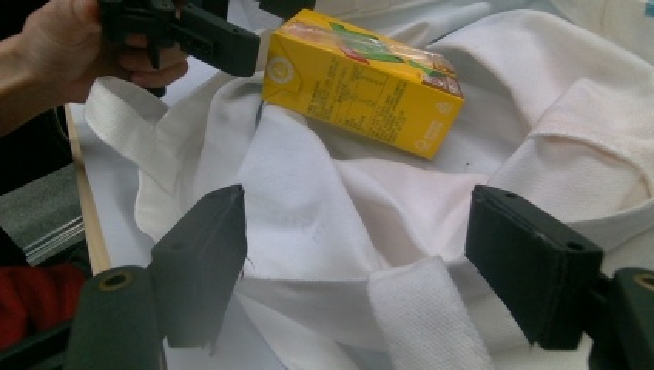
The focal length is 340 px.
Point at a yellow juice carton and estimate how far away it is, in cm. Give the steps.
Location: (370, 85)
Edge pixels: (270, 49), (456, 115)
Size in the image = √((456 - 270)² + (115 - 49)²) = 197 px
Actual size ≈ 10.9 cm
Distance from the camera = focal length · actual size / size in the image = 340 · 10.9 / 197 = 18.8 cm
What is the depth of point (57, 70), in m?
0.227
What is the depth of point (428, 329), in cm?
8.9
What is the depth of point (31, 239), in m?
1.214
